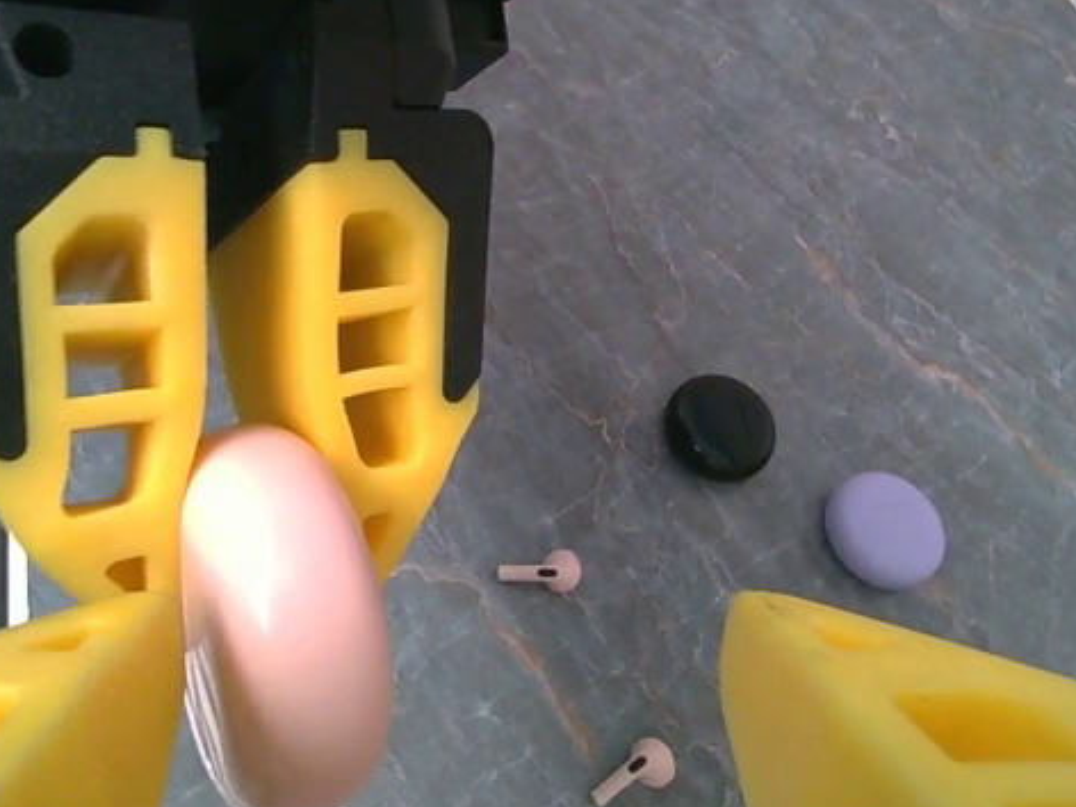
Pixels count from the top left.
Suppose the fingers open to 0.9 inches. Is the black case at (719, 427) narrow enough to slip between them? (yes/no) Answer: no
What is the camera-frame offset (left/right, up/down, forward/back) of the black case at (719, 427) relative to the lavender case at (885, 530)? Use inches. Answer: left 2.6 inches, up 1.6 inches, forward 0.6 inches
